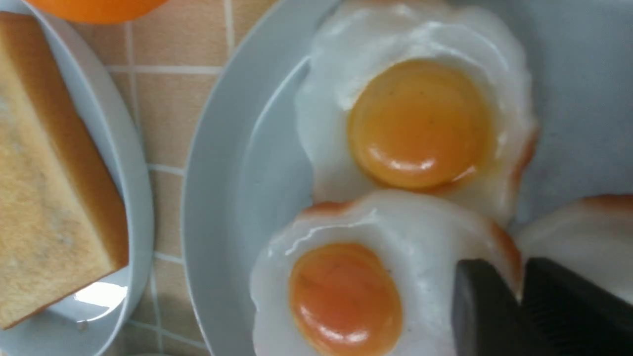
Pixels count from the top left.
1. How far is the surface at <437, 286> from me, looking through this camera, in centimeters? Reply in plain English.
About 11.6 cm.
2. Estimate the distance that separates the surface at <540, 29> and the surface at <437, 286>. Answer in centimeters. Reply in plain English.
roughly 7.0 cm
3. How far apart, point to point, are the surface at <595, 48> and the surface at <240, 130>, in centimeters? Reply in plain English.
It's about 10.5 cm.
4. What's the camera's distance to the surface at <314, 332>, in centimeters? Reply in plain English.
Looks like 12.1 cm.
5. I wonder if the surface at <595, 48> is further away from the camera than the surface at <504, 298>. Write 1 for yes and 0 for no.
1
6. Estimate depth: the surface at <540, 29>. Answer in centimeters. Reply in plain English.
It's about 11.3 cm away.
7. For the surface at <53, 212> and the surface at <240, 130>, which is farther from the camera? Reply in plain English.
The surface at <53, 212>, I'd say.
